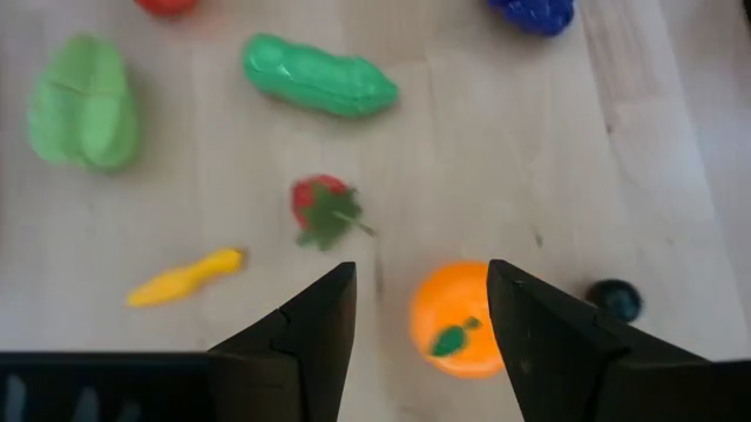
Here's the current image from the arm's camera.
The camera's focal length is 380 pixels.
To give the small strawberry near 326,210 more sideways clearance from the orange toy fruit near 452,327, which way should the small strawberry near 326,210 be slid in the image, left or right?
left
To carry something from the small strawberry near 326,210 over to the orange toy fruit near 452,327, which direction in the camera image does the arm travel, right or left?
right
